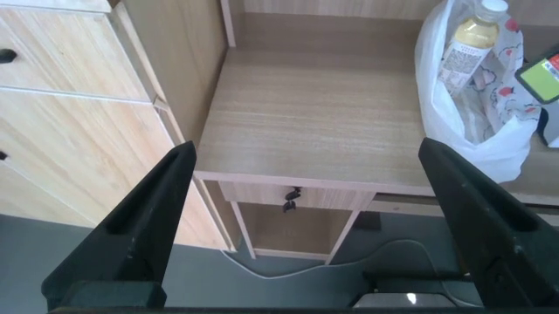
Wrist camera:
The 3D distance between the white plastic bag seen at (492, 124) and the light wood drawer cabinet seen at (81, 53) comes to 0.64 m.
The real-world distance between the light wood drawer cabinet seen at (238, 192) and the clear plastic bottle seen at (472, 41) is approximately 0.48 m.
